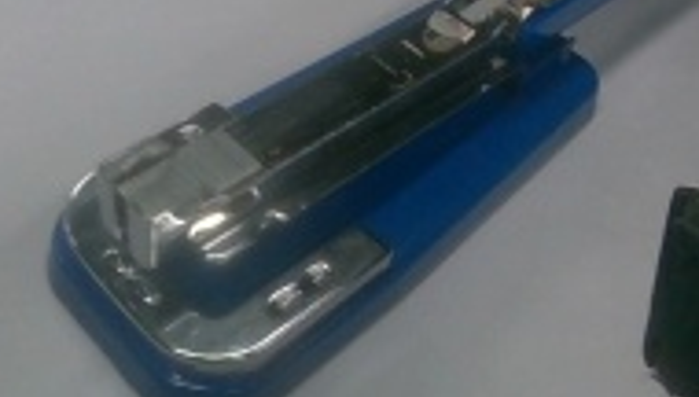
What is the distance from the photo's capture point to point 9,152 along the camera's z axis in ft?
0.58

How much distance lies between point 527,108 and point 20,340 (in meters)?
0.12

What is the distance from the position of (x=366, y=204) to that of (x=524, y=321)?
0.04 m

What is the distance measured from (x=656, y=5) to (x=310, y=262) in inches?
5.83

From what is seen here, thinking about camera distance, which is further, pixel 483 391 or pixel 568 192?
pixel 568 192

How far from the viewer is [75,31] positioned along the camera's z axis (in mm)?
206

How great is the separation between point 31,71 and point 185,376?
0.327 feet

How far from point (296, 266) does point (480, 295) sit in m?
0.04

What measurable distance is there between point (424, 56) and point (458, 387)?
0.07 meters

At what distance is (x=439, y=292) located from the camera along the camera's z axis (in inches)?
6.69

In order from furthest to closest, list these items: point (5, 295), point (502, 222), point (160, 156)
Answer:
point (502, 222), point (5, 295), point (160, 156)

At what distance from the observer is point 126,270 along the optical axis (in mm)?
141

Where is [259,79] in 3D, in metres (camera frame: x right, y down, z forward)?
(-0.024, -0.031, 0.204)

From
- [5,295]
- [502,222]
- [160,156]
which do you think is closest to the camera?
[160,156]

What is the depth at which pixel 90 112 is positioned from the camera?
7.42 inches

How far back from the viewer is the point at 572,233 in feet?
0.61

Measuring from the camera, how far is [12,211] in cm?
16.6

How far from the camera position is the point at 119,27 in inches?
8.24

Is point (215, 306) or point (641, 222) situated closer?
point (215, 306)

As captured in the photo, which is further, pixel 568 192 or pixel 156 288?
pixel 568 192

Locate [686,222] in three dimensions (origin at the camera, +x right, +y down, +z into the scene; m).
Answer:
(0.035, 0.002, 0.092)

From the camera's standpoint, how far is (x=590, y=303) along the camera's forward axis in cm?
17.4

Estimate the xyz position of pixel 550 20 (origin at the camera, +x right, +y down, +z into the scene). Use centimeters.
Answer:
(4.3, -4.0, 18.7)
